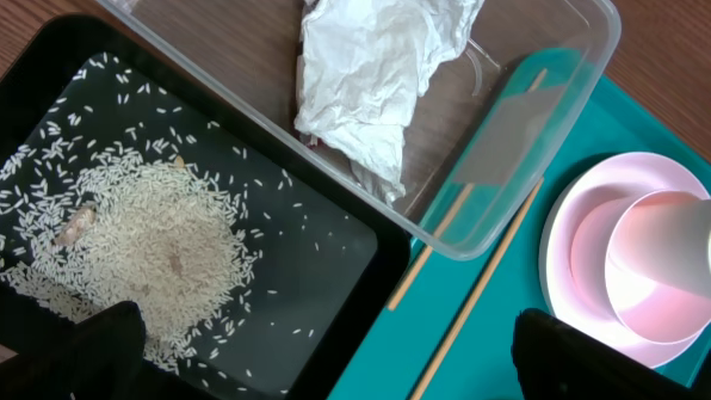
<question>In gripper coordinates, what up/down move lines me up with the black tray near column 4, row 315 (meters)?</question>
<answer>0.106 down</answer>
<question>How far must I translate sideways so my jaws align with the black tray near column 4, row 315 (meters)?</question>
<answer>0.205 to the left</answer>
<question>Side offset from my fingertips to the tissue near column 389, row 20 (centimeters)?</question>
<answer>3.8 to the right</answer>
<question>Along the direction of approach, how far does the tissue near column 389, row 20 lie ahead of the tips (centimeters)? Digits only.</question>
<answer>20.7</answer>
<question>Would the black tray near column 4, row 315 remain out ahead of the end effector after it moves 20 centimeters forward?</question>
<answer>no</answer>
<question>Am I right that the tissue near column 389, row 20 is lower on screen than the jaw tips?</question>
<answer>no</answer>
